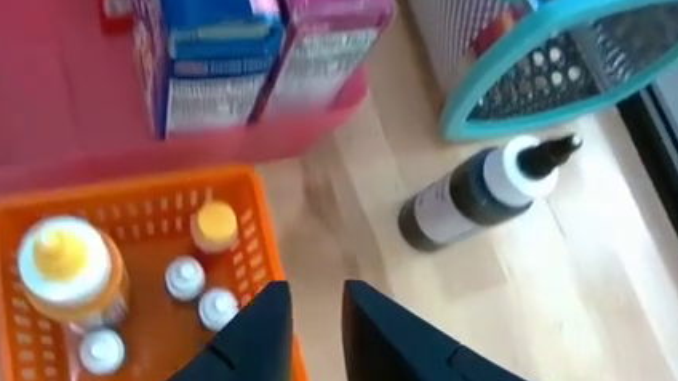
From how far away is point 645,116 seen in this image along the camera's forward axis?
0.378 metres

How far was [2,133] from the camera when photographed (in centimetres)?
25.1

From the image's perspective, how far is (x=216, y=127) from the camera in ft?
0.731

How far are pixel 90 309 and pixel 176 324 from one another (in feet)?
0.273

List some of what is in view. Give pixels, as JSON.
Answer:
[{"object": "orange tray", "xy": [24, 223]}]

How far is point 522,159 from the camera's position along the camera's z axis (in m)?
0.228

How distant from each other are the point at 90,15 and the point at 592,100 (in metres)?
0.320

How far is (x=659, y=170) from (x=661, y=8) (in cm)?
11.0

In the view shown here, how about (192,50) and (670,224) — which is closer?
(192,50)

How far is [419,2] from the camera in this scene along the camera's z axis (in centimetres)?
32.3

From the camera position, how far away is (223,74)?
185 mm

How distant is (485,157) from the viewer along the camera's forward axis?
9.56 inches

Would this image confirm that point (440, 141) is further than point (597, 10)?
Yes

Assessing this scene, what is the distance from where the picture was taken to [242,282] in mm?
247

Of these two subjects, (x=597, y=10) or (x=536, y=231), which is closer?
(x=597, y=10)

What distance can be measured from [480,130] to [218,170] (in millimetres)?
178

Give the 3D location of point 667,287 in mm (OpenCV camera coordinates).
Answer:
(209, 63, 356)

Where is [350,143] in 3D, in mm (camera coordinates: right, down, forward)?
(6, -28, 317)
